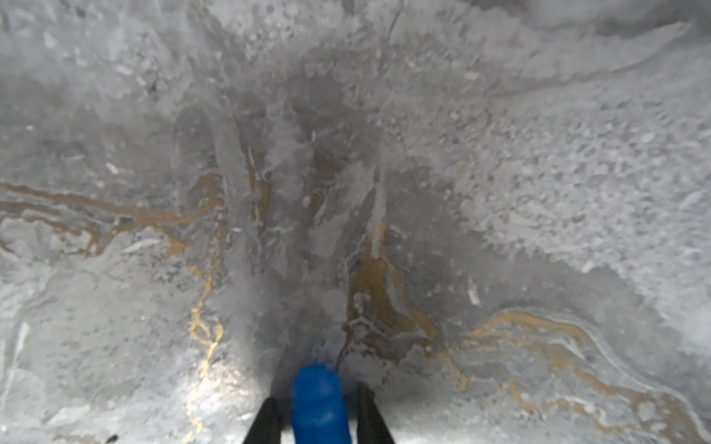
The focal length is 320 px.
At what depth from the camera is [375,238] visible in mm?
88

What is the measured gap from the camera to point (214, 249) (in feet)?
0.276

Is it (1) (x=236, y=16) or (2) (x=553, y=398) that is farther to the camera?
(2) (x=553, y=398)

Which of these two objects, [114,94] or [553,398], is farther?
[553,398]

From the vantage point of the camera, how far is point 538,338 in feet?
0.316

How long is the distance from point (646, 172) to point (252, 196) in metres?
0.102

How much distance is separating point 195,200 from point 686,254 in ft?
0.434

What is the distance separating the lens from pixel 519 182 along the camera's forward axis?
0.292 feet

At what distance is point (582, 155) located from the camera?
8.9 cm

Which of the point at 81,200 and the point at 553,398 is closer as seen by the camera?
the point at 81,200

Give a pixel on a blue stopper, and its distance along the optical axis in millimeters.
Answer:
[320, 419], 82 millimeters

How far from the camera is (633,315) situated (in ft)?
0.320

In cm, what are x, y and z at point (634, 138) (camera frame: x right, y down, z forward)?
(7.0, -1.9, 9.0)

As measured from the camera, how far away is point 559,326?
9.6cm

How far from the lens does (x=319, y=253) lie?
0.285ft

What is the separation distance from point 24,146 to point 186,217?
0.044m

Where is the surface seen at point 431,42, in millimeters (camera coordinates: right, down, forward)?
(18, -40, 82)

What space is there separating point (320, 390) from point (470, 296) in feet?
0.157
